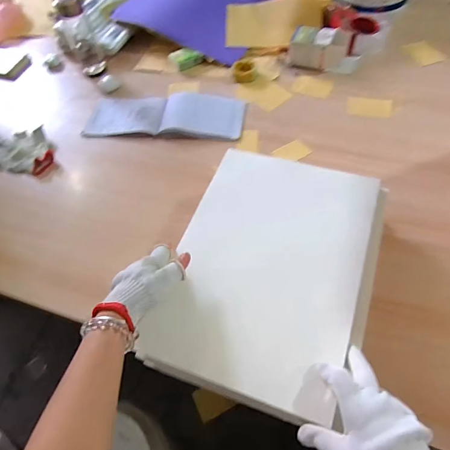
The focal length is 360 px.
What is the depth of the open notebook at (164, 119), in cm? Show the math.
Edges: (92, 112), (245, 118)
Real span: about 36.6 cm
Span in pixels = sqrt((245 - 92)^2 + (118 - 112)^2) = 153 px
Depth = focal length * real span / span in pixels = 360 * 36.6 / 153 = 86.1 cm
